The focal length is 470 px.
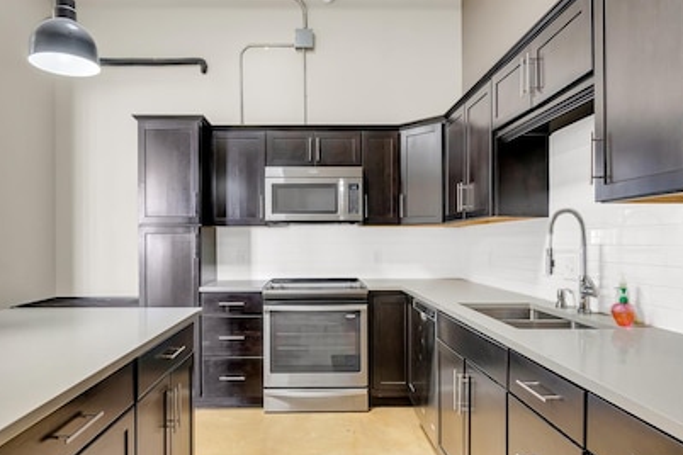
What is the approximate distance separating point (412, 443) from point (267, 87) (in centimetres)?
316

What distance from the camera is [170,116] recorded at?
362cm

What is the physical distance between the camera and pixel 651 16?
59.6 inches

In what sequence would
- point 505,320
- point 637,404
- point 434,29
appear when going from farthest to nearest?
1. point 434,29
2. point 505,320
3. point 637,404

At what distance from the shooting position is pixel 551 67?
2.10 m

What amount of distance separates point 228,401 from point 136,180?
207cm

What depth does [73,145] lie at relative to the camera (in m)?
4.02

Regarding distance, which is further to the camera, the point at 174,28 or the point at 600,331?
the point at 174,28

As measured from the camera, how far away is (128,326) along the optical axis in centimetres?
190

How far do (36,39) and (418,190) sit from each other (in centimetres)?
275

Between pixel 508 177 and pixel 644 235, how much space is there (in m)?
0.86

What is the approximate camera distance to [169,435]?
1.92 metres

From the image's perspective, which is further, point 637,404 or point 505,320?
point 505,320

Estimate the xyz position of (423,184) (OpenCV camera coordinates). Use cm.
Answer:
(65, -34, 382)

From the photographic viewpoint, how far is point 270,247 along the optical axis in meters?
4.20

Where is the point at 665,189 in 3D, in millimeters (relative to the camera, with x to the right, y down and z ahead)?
(951, -110, 1442)

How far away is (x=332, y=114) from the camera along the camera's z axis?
14.1 ft

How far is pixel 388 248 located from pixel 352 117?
4.09ft

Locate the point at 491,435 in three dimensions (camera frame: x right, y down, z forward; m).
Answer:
(0.62, 0.87, 1.96)

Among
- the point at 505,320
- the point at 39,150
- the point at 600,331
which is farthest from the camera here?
the point at 39,150

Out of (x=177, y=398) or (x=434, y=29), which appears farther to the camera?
(x=434, y=29)

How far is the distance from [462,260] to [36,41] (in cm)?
349

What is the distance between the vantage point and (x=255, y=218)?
3892mm
